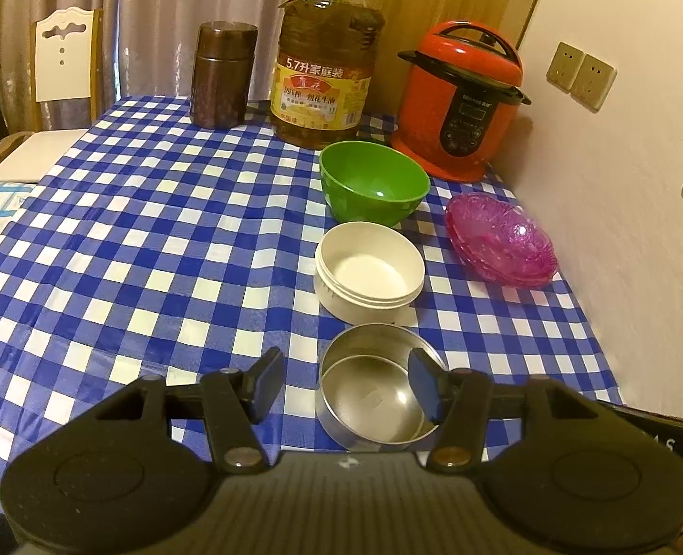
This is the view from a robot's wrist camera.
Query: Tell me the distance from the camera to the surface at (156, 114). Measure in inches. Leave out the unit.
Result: 23.5
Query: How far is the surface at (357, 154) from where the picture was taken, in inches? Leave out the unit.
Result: 19.7
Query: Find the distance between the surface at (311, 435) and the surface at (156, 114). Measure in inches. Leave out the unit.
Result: 26.0
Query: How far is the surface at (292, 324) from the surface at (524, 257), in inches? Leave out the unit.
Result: 14.1
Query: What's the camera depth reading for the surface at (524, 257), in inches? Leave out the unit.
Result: 19.1
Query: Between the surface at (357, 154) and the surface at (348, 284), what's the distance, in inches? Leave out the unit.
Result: 8.3
